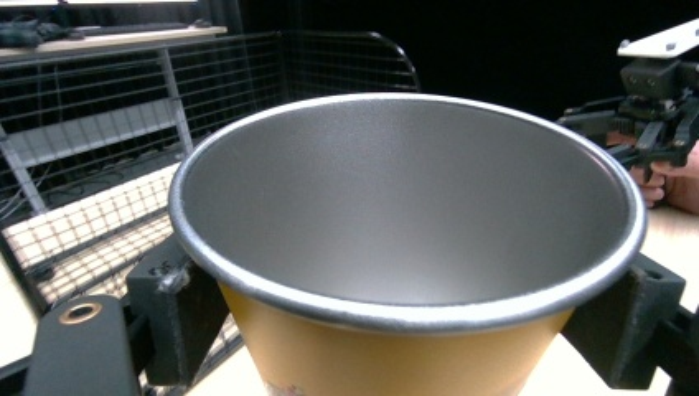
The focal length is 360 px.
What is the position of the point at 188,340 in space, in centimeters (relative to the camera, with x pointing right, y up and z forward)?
(-3.1, -2.7, 6.8)

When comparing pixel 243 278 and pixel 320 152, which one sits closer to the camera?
pixel 243 278

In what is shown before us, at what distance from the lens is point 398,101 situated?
0.09 meters

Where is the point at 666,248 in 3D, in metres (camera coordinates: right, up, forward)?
(0.279, -0.044, 0.312)

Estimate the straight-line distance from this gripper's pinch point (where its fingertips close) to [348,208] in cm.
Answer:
1.9

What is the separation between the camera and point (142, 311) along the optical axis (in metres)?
0.07

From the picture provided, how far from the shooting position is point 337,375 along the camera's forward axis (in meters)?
0.05

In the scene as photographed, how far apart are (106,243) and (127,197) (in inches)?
2.85

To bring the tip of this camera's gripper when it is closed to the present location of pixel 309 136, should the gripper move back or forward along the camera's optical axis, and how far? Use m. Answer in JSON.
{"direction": "back", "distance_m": 0.028}

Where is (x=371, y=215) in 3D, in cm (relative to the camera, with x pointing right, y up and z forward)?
(0.6, -0.5, 10.0)

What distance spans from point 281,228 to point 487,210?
5.0cm

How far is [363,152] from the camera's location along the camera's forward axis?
0.304 feet

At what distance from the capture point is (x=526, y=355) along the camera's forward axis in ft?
0.17

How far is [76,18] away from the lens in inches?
64.07

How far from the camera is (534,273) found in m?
0.07

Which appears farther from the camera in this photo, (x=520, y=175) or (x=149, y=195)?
(x=149, y=195)

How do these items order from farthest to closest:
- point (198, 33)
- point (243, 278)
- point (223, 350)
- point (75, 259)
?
1. point (198, 33)
2. point (75, 259)
3. point (223, 350)
4. point (243, 278)

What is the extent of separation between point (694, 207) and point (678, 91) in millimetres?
119

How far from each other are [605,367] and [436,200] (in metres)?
0.05

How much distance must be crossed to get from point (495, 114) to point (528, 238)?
0.03 m

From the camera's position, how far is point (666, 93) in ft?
1.03

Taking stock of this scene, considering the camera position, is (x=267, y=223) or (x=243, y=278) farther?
(x=267, y=223)

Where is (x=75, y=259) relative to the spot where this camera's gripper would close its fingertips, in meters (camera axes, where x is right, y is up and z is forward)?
(-0.264, -0.050, 0.215)

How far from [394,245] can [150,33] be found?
1875 mm

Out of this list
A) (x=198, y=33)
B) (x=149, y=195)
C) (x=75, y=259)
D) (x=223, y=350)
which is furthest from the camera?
(x=198, y=33)

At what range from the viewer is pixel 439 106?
87 mm

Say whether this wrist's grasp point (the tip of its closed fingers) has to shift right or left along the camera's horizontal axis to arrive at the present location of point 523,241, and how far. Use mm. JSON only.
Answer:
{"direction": "right", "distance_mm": 28}
